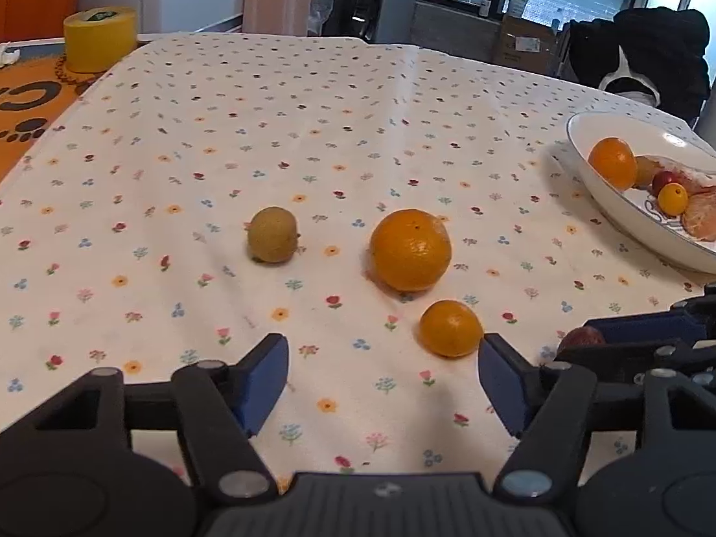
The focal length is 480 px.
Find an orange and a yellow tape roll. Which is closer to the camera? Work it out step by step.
Orange: pixel (410, 244), depth ≈ 21.9 cm
Yellow tape roll: pixel (100, 37), depth ≈ 37.8 cm
Comparison: 21.9 < 37.8
Answer: orange
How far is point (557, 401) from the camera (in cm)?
8.3
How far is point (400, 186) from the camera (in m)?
0.31
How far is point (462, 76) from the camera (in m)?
0.49
